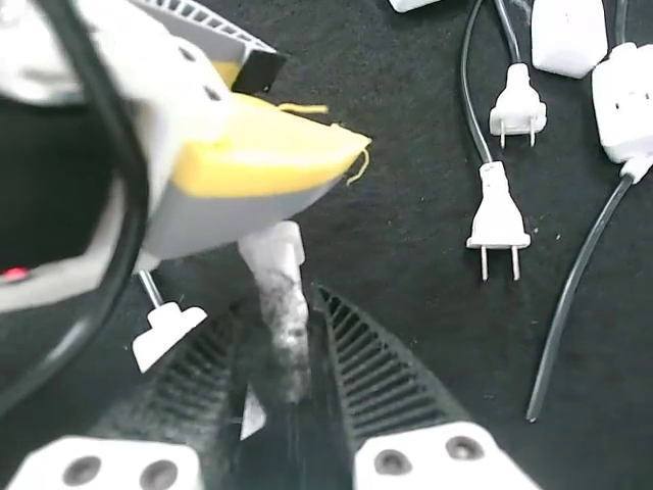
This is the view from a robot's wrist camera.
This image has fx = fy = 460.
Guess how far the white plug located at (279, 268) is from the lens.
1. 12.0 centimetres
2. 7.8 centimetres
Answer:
1.
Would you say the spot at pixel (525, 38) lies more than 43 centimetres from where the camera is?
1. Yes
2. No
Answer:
2.
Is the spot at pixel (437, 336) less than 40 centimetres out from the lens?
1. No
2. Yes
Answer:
2.
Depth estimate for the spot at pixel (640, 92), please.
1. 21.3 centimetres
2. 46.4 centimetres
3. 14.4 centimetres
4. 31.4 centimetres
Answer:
1.
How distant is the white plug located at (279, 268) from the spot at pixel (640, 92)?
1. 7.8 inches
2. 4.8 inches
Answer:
1.
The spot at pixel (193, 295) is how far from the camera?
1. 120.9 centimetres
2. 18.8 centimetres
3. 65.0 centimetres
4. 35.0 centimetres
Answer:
2.
